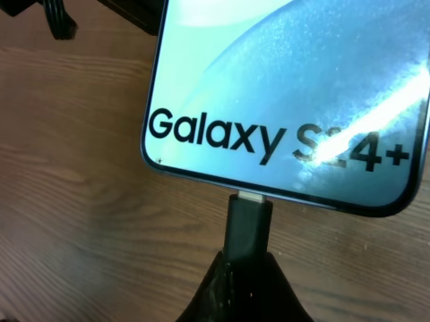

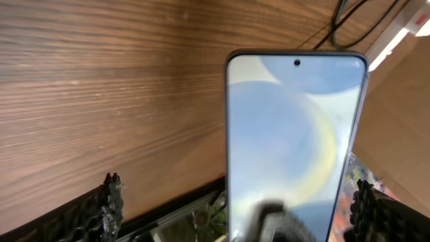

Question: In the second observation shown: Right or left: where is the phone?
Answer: Right

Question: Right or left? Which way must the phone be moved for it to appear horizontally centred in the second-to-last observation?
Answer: Left

